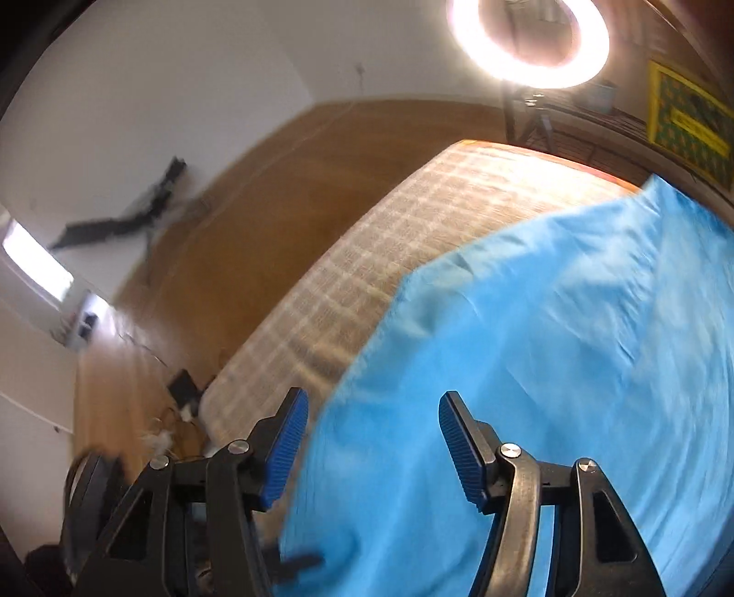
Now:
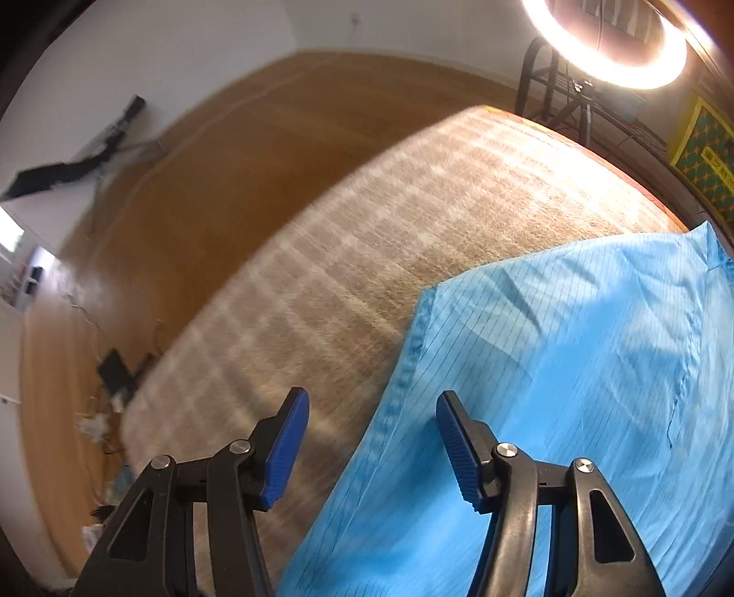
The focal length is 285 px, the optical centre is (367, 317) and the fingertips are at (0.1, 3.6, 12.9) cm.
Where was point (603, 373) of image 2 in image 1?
[542, 305]
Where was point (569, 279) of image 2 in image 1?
[503, 248]
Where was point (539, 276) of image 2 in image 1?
[481, 250]
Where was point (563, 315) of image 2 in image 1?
[496, 269]
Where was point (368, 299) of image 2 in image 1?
[379, 285]
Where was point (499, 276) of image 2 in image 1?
[454, 256]
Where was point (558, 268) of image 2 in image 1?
[496, 242]
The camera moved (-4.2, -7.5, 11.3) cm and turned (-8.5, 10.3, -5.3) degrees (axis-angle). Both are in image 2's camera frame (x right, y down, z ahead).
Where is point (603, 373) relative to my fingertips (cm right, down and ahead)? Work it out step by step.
Same point in image 1: (542, 305)
Lens distortion: too large to triangulate
Depth by eye ≈ 13.8 cm
Right of the camera ≈ 15.6 cm
Down from the camera ≈ 3.7 cm
From the fingertips = (right, down, depth) - fingertips = (15.6, 3.7, 13.8) - (0.1, 3.6, 12.9) = (15.5, 0.1, 0.9) cm
If I closed now, would that point be between the fingertips? no
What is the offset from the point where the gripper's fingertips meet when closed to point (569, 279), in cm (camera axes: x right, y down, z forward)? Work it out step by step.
Same point in image 1: (503, 248)
Lens distortion: too large to triangulate
Depth by eye ≈ 15.3 cm
Right of the camera ≈ 13.3 cm
Down from the camera ≈ -2.5 cm
From the fingertips = (right, down, depth) - fingertips = (13.3, -2.5, 15.3) - (0.1, 3.6, 12.9) = (13.2, -6.1, 2.4) cm
If I closed now, would that point be between the fingertips? no
